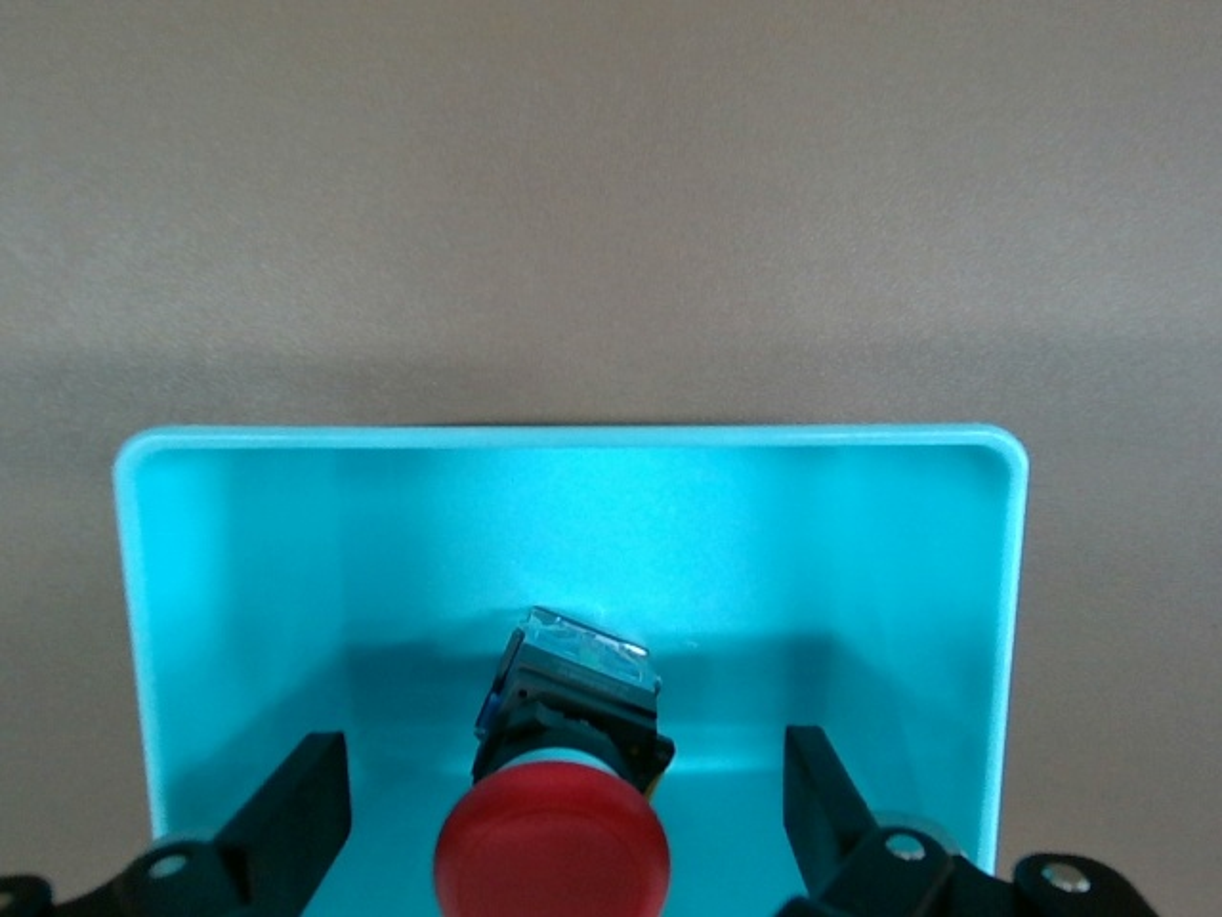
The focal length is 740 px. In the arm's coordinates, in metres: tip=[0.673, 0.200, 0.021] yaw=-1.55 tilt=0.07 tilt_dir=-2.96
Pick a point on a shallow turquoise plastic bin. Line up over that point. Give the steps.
Shallow turquoise plastic bin: pixel (193, 575)
Where the gripper would land: (570, 746)
Offset right in the picture ≈ -0.063 m
Offset up in the picture ≈ 0.050 m
Picture right, in the arm's axes = (cos(yaw), sin(yaw)) = (cos(-1.55), sin(-1.55)) = (0.021, -1.000)
Picture up, in the arm's axes = (-sin(yaw), cos(yaw)) = (1.000, 0.021)
Move = offset right * picture right + offset up * picture up = -0.063 * (0.021, -1.000) + 0.050 * (1.000, 0.021) = (0.049, 0.064) m
New position = tip + move = (0.673, 0.200) + (0.049, 0.064) = (0.722, 0.264) m
Length of the move = sqrt(0.049^2 + 0.064^2) = 0.081 m
Lined up to begin with (within 0.02 m)? 0.081 >= 0.02, so no
